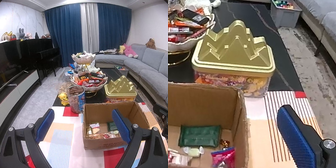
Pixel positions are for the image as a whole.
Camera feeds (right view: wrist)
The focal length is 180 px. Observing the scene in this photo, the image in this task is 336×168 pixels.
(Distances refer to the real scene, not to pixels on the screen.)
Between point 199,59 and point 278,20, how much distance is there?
56.07 inches

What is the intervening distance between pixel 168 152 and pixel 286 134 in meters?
0.306

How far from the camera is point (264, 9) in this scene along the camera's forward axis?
1.001 meters

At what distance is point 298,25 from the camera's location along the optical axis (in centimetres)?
182.1

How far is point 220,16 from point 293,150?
2.793ft

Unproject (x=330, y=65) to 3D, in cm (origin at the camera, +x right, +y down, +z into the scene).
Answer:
(64.7, -12.7, 137.8)

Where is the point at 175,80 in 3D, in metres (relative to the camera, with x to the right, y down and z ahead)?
(-0.228, -0.007, 0.505)

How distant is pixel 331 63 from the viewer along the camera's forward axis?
1.404m

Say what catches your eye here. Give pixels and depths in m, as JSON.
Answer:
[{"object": "green packet", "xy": [200, 135], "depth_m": 0.366}, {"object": "pink packet", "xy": [223, 157], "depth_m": 0.320}]

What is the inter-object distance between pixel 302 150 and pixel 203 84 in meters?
0.242

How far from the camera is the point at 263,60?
43.5 cm

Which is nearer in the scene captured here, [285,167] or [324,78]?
[285,167]

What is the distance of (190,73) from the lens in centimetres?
53.9

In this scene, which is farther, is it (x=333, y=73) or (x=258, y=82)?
(x=333, y=73)

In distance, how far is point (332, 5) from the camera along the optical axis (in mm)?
1255

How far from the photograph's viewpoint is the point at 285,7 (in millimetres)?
1641

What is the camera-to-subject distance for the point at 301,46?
1.518m
